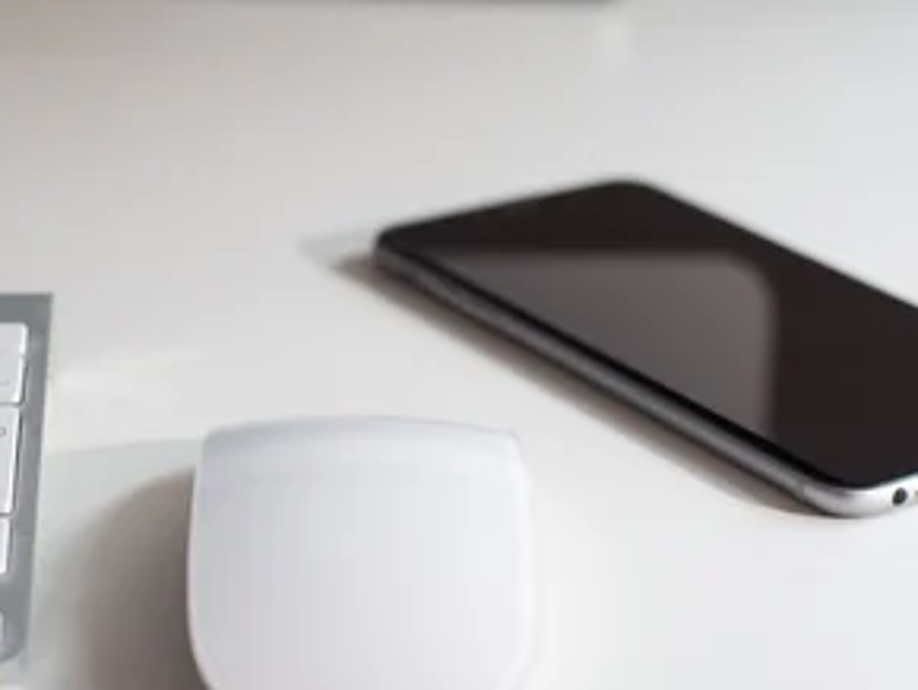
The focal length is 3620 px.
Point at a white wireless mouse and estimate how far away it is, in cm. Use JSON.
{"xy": [362, 577], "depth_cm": 59.1}
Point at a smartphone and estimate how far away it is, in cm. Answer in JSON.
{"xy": [748, 343], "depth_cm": 69.1}
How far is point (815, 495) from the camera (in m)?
0.648
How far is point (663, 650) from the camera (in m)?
0.614
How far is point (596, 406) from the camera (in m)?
0.687
